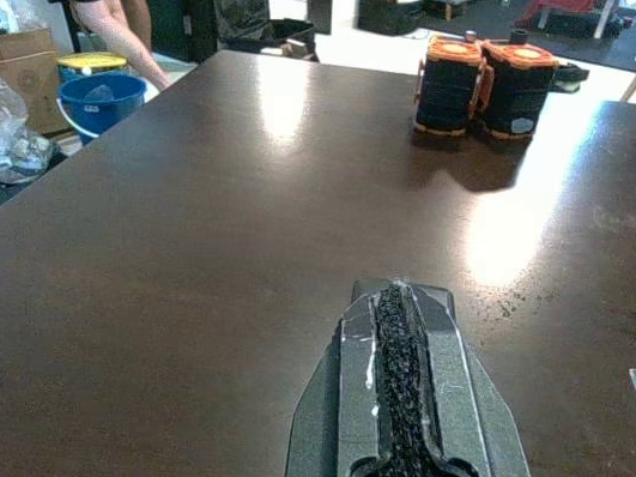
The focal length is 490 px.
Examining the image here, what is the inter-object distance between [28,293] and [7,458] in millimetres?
116

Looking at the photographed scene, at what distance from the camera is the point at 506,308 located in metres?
0.320

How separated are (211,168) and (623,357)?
0.352m

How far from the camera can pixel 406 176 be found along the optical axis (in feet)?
1.530

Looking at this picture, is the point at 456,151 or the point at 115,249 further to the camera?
the point at 456,151

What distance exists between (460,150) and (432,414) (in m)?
0.486

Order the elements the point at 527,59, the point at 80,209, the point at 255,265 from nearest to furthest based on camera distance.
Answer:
1. the point at 255,265
2. the point at 80,209
3. the point at 527,59

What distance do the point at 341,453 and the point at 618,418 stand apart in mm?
252

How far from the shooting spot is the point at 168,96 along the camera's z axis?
600mm

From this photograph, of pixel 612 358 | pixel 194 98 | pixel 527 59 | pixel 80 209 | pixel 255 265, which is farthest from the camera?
pixel 194 98

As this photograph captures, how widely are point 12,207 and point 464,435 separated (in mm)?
413

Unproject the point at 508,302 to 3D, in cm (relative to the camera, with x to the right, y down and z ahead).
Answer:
(12.6, 4.3, 32.4)

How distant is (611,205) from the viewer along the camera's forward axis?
0.444m

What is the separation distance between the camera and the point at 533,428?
24.5cm

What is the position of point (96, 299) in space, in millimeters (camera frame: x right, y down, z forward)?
(-135, 38, 309)

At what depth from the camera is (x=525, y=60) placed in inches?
19.96

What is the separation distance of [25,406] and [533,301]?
29.9 centimetres

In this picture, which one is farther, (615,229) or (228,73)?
(228,73)

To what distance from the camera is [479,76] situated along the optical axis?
0.524 meters

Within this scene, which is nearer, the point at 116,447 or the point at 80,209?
the point at 116,447

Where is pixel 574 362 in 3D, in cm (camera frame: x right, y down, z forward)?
(15.0, 7.3, 28.5)

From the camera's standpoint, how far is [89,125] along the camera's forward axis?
1778mm

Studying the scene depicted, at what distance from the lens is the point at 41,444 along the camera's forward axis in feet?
0.752
